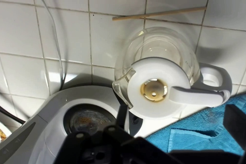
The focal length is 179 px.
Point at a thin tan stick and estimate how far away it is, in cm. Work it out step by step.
Location: (159, 14)
Edge pixels: (112, 19), (206, 8)
Size in pixels = √((206 - 112)² + (19 - 8)²) = 95 px
Actual size ≈ 18.1 cm
Distance = focal length · actual size / size in pixels = 179 · 18.1 / 95 = 34.1 cm
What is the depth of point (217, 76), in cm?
32.9
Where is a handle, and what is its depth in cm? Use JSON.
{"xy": [226, 78], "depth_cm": 30.3}
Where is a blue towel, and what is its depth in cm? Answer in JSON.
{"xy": [200, 122], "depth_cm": 44.4}
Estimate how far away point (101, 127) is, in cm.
42.1
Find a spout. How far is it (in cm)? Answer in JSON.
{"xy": [122, 91], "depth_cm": 27.9}
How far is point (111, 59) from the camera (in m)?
0.399
